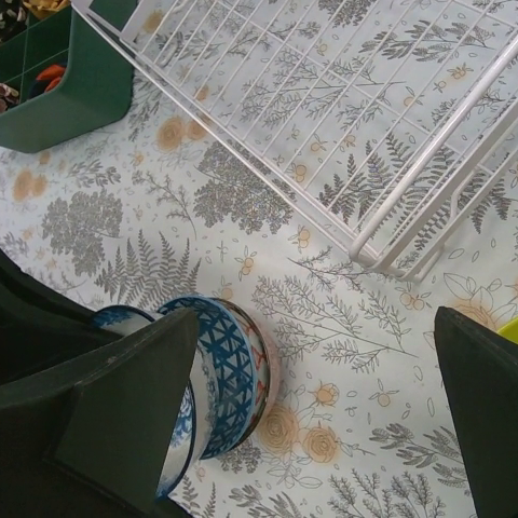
Prompt: i need to know: does the dark green compartmented tray at <92, 97> go farther from the camera or closer to the camera when it's moved to the blue patterned bowl at <221, 337>?
Response: closer

Prompt: Hey, quick one: is the blue-and-white patterned bowl at <120, 318> or the white dish rack at <384, 113> farther from the gripper's fingertips?
Response: the white dish rack

Prompt: Relative to the gripper, is the blue patterned bowl at <221, 337> on the left side?
Response: yes

Prompt: The camera is staying still. Which way should the dark green compartmented tray at <92, 97> move so it's centred from side to side in the photo?
Response: right

Prompt: Which direction in the image, down or up, should the dark green compartmented tray at <92, 97> be moved toward the blue patterned bowl at <221, 337>?
Response: down

